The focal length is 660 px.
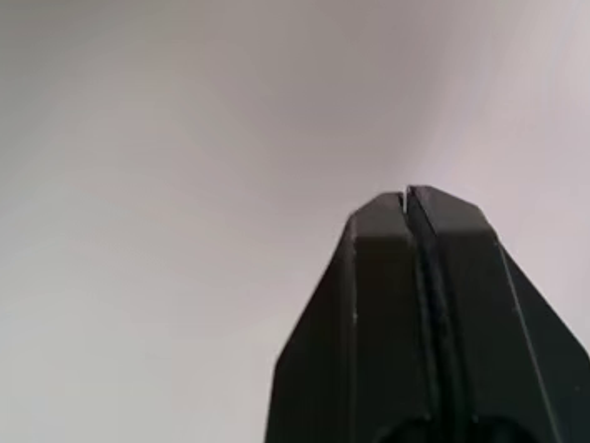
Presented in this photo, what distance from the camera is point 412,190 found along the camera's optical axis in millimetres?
87

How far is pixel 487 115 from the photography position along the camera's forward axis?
0.505 feet

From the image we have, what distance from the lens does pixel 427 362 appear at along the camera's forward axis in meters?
0.063

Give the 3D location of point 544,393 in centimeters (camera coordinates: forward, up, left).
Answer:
(5.9, -1.6, -2.3)

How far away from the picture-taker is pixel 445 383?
0.061 m

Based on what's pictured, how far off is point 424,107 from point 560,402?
4.00 inches

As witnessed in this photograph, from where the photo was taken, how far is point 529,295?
0.230 feet

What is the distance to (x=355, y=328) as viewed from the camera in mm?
64

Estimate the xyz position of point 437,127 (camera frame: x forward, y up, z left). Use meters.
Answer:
(0.151, 0.022, -0.033)

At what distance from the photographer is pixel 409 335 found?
6.3 centimetres

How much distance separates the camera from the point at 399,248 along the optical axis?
0.073 metres

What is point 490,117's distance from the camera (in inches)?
6.07

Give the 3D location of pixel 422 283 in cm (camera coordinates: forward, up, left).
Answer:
(7.0, -0.7, -1.4)
